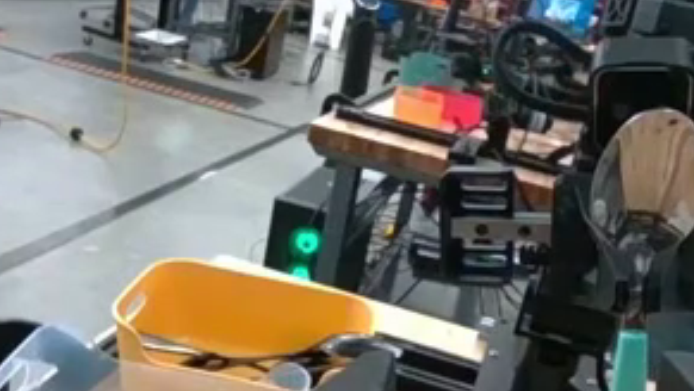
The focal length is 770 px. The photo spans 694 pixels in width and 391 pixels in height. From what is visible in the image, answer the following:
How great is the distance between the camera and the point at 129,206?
344.3 cm

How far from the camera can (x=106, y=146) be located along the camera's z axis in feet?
13.631

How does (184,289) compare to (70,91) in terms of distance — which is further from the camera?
(70,91)

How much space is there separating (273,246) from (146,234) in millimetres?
989

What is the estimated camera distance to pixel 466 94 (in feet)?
6.834

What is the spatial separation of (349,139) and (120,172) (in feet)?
7.467

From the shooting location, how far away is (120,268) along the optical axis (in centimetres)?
285.6

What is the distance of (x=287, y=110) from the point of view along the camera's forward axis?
5507mm

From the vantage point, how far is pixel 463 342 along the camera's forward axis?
831 millimetres

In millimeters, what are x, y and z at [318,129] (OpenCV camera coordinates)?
(-59, -147, 1809)

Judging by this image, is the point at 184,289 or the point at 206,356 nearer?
the point at 206,356

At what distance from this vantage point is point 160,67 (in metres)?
5.933

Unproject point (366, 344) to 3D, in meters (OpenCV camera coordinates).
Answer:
(0.017, 0.125, 0.645)

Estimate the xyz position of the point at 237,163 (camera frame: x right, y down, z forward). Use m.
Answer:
(-0.566, -0.165, 4.274)

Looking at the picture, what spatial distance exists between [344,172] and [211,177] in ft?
7.239

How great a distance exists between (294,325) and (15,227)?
2.591 meters

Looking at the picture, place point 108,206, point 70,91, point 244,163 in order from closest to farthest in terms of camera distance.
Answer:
point 108,206 < point 244,163 < point 70,91

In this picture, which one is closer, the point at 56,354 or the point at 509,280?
the point at 509,280

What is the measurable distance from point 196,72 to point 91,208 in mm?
2823

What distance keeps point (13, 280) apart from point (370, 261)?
45.33 inches

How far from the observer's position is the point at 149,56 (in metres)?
6.152

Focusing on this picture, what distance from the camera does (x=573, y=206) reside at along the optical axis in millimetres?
343

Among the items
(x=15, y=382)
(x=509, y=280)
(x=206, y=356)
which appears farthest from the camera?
(x=206, y=356)
